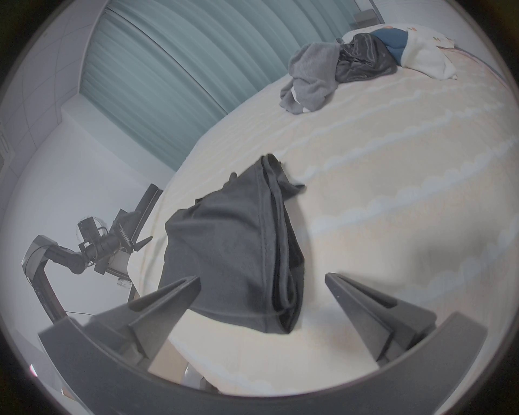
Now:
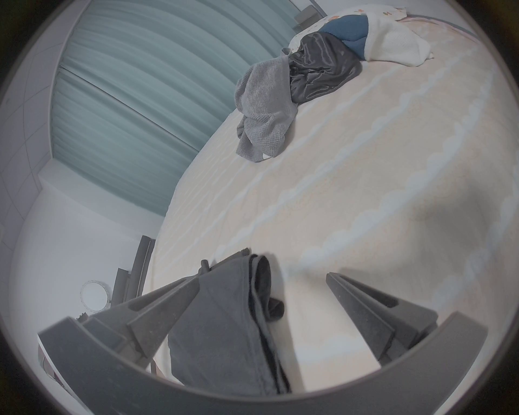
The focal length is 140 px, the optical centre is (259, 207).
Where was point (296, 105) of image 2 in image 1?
[337, 83]
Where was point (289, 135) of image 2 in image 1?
[328, 99]
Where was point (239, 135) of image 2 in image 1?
[282, 96]
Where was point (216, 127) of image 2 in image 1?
[251, 95]
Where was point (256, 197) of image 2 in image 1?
[292, 133]
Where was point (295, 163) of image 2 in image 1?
[329, 114]
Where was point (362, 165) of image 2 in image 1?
[377, 118]
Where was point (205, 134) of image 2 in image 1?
[238, 100]
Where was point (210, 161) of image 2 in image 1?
[244, 118]
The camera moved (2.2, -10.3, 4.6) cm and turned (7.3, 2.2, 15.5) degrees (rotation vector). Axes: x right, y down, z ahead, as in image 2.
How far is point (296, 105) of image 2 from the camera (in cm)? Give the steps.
Match in image 1: (337, 83)
Lens distortion: too large to triangulate
Depth by eye: about 25.0 cm
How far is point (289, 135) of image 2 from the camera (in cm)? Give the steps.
Match in image 1: (328, 99)
Lens distortion: too large to triangulate
Depth by eye: about 22.3 cm
